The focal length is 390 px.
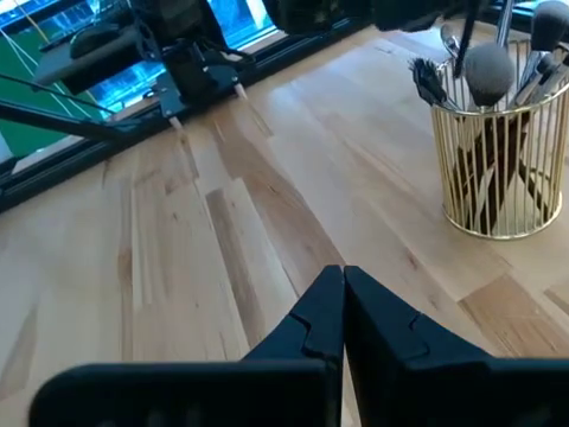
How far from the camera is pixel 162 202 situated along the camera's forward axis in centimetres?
44.3

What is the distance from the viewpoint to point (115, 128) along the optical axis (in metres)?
0.58

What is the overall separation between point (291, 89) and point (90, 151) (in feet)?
1.03

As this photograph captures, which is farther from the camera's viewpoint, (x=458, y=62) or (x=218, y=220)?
(x=218, y=220)

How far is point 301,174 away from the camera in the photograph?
38.3cm

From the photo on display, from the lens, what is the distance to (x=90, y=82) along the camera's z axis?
0.88 metres

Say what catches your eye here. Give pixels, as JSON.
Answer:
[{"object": "gold wire cup", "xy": [502, 167]}]

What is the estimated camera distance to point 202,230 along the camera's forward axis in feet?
1.25

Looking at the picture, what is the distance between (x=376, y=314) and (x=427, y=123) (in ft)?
1.10

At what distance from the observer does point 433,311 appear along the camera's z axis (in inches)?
9.19

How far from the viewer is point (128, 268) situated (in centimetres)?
38.0

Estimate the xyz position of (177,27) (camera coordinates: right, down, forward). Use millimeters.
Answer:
(-144, -250, 526)

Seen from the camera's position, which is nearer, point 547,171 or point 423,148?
point 547,171

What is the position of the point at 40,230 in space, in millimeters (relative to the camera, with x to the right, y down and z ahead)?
(-307, 22, 504)

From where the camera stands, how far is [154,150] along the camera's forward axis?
553 mm

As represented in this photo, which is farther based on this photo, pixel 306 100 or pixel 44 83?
pixel 44 83

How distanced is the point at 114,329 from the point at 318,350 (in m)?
0.31

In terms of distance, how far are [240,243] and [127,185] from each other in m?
0.24
